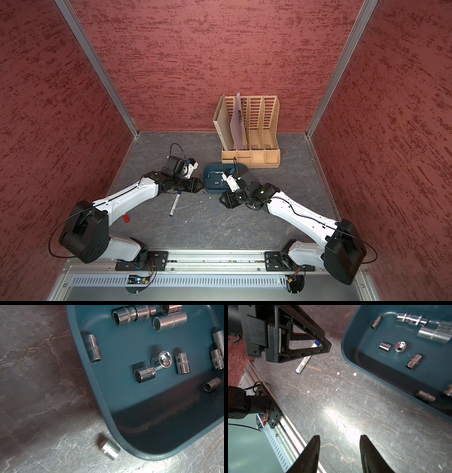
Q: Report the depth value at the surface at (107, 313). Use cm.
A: about 19.6 cm
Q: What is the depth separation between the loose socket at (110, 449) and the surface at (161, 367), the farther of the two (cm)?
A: about 3.2 cm
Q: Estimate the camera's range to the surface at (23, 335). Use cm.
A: about 17.7 cm
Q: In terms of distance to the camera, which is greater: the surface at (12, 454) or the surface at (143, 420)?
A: the surface at (143, 420)
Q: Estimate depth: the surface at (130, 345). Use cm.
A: about 20.3 cm
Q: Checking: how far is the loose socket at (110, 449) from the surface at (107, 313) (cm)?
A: about 14.4 cm
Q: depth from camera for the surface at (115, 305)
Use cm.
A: about 19.2 cm
